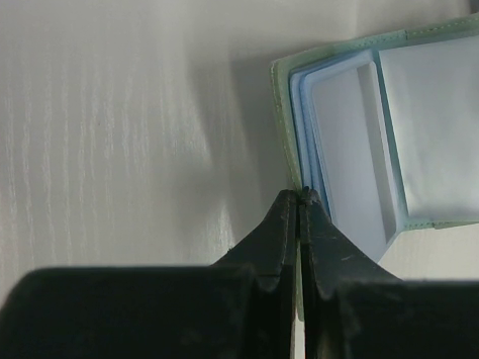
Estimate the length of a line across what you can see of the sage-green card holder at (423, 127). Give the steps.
Actual size ≈ 9.8 cm
Edges: (407, 30), (456, 225)
Size in the image = √((456 − 407)² + (225 − 30)²) = 201 px
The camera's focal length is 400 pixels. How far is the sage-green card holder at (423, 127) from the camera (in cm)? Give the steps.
Distance = focal length × actual size / size in the image = 400 × 9.8 / 201 = 19.5 cm
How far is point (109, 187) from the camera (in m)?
0.143
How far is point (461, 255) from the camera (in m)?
0.247
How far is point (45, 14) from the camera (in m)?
0.128
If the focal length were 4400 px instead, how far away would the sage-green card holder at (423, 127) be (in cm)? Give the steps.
Distance = focal length × actual size / size in the image = 4400 × 9.8 / 201 = 214.5 cm
